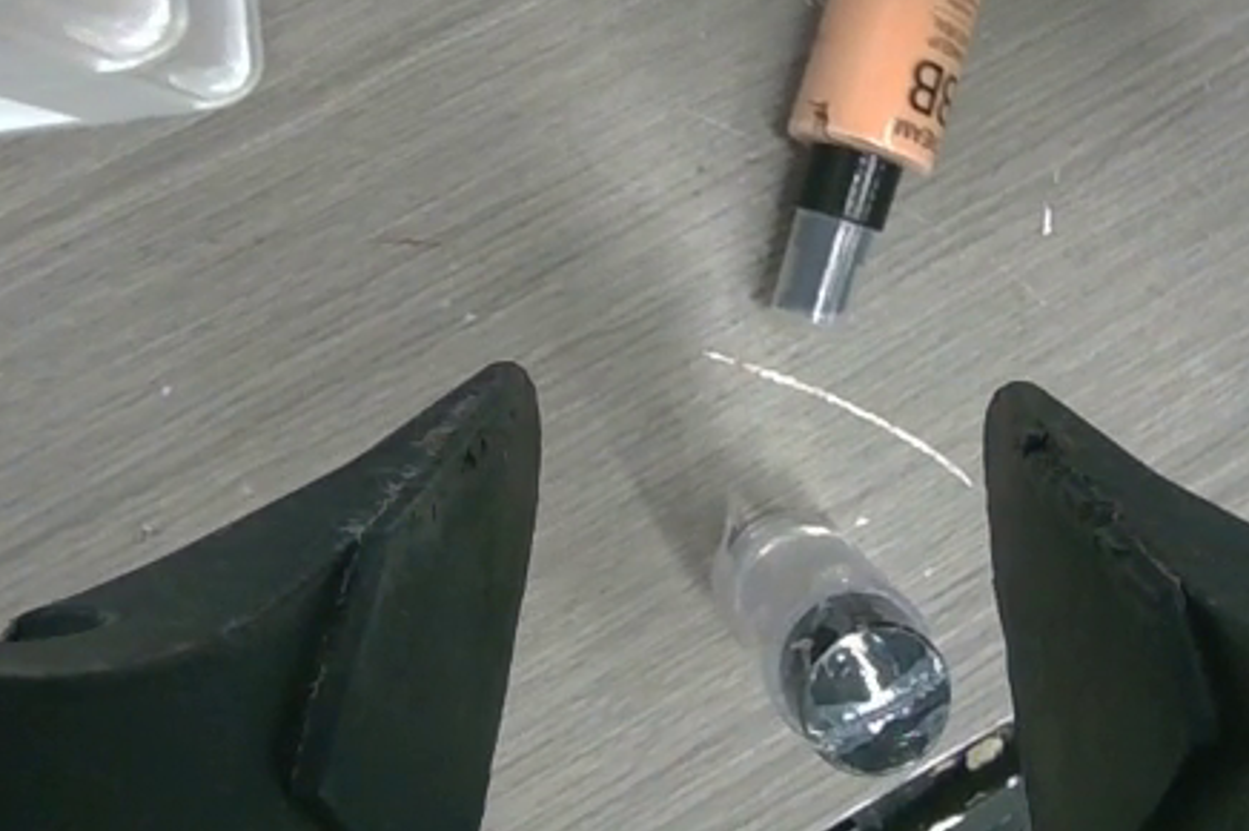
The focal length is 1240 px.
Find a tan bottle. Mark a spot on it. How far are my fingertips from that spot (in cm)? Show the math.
Where the fingertips would meet: pixel (752, 403), depth ≈ 14.9 cm
Tan bottle: pixel (869, 116), depth ≈ 28.8 cm
Forward = object depth - fingertip depth = 28.8 - 14.9 = 13.9 cm
Right of the fingertips ≈ 2.5 cm
Down from the fingertips ≈ -5.0 cm
Distance = √(forward² + right² + down²) = √(13.9² + 2.5² + (-5.0)²) = 15.0 cm
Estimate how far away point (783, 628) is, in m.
0.247
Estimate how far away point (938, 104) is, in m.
0.294
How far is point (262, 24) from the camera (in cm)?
29.6
